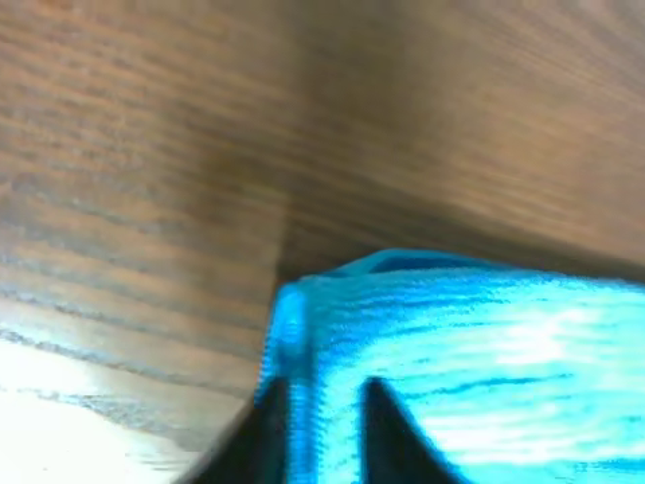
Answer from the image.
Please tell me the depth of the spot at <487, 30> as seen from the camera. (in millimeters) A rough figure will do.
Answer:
187
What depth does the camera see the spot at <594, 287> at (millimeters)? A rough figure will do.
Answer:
214
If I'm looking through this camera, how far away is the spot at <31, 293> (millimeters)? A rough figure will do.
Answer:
137
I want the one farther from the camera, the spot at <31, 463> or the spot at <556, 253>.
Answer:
spot at <556, 253>
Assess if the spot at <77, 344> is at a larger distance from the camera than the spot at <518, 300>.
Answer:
no
